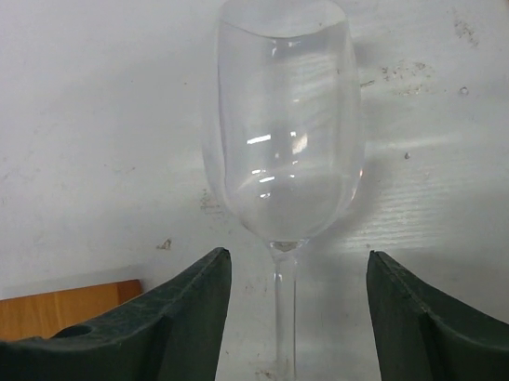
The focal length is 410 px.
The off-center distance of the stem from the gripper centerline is 0.3 inches left.
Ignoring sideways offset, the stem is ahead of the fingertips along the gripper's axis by 1.2 inches.
